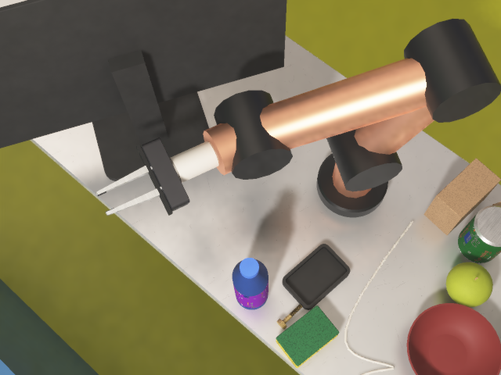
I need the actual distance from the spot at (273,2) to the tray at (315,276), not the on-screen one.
486 millimetres
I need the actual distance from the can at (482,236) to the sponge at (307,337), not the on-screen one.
340 millimetres
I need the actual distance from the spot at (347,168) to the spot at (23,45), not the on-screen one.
529 millimetres
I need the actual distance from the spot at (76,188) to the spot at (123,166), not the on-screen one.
833 millimetres
